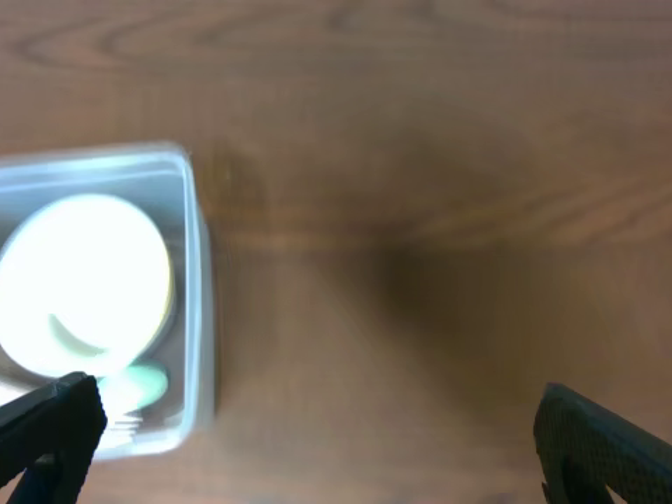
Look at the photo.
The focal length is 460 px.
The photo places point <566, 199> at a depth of 40 cm.
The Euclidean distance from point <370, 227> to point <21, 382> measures 30 cm.
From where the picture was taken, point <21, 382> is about 33 cm away.
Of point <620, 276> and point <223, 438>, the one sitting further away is point <620, 276>.
